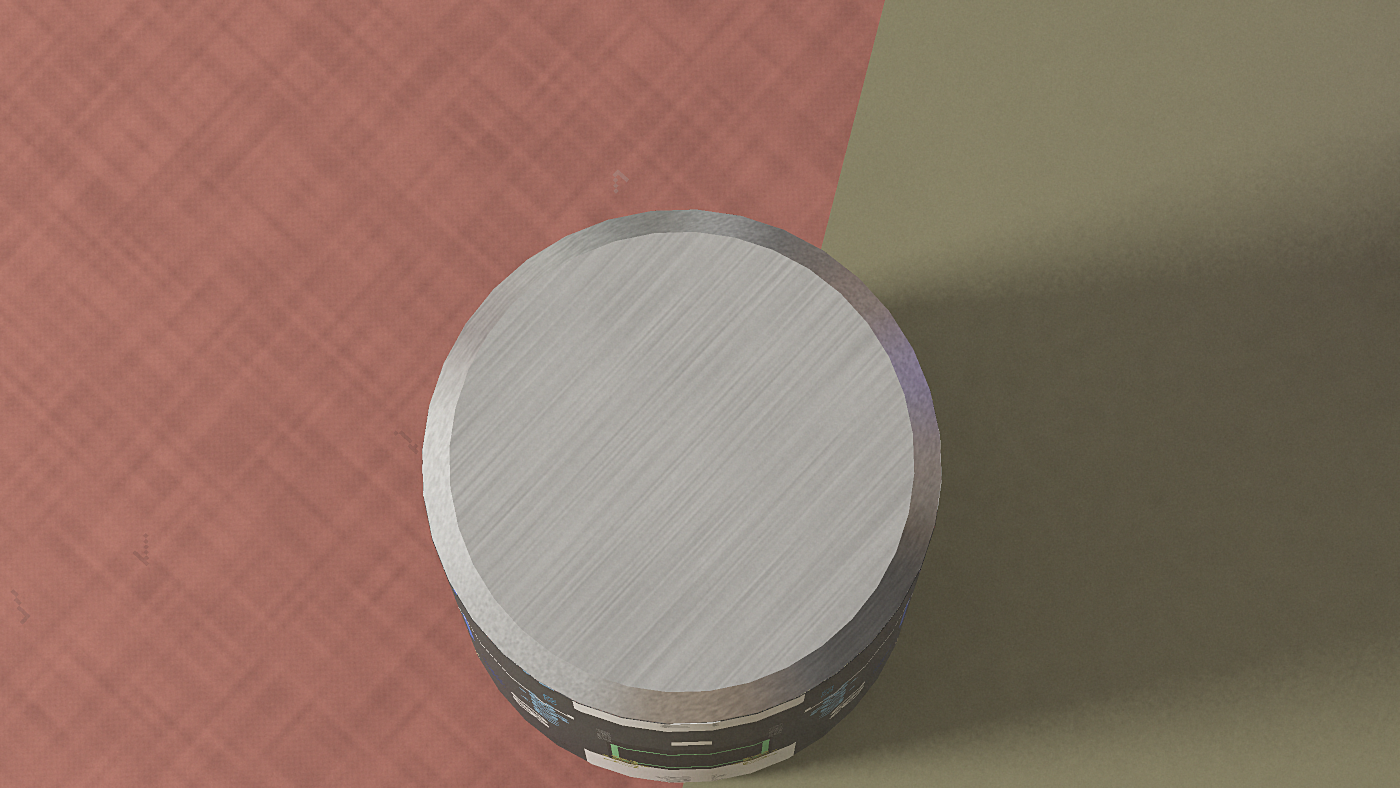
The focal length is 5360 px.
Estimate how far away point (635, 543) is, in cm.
75.7
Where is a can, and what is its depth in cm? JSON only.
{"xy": [682, 491], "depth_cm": 75.8}
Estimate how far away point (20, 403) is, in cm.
87.3
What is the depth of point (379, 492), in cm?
87.0
